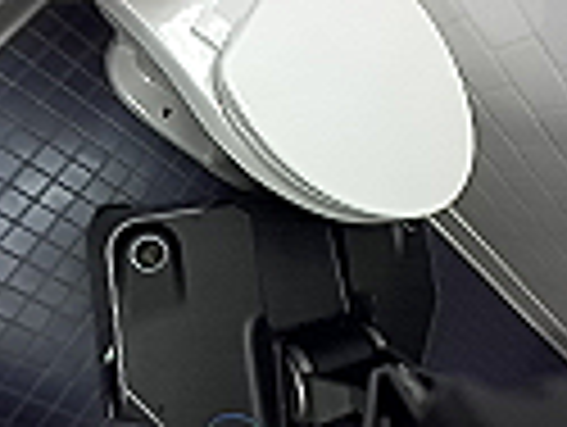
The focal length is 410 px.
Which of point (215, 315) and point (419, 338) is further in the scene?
point (419, 338)

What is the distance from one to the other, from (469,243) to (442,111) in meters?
0.764

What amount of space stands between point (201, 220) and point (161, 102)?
0.354 meters

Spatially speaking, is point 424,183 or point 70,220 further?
point 70,220

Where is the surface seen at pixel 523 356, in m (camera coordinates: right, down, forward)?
(0.955, 0.569, 1.524)

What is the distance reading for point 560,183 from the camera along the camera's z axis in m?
0.838

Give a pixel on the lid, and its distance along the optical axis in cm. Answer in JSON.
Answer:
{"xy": [347, 106], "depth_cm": 56.7}

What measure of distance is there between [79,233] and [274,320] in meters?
0.434

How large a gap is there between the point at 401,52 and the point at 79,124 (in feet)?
2.104

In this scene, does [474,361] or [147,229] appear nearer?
[147,229]

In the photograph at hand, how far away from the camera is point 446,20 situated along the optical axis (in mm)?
666

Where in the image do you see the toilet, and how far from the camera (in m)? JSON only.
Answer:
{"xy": [142, 74], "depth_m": 0.883}

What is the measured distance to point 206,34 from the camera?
20.20 inches

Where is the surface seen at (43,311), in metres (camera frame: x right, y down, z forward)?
(-0.460, 0.189, 0.815)

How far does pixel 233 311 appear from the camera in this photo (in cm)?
67.6

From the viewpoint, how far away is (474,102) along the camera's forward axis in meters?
0.782

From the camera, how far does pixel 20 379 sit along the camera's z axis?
79.5cm

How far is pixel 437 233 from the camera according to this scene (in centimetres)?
130.2

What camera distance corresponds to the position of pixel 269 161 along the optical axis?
1.760 ft

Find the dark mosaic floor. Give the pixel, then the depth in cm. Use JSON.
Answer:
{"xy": [11, 170], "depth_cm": 80.4}
